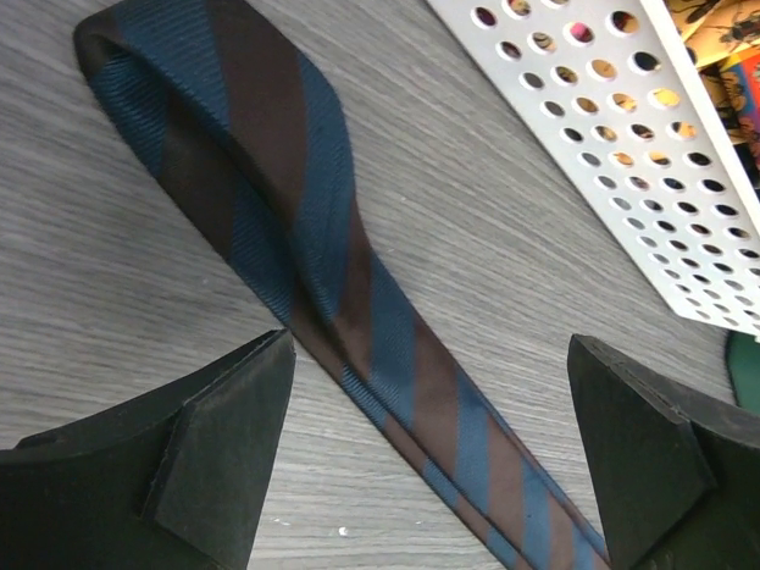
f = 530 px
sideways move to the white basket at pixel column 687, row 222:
Right by 108mm
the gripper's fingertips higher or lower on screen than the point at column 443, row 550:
Higher
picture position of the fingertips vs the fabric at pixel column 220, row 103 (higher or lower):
Lower
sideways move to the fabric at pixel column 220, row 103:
Left by 53mm
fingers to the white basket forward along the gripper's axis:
77mm
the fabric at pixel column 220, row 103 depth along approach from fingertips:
40mm
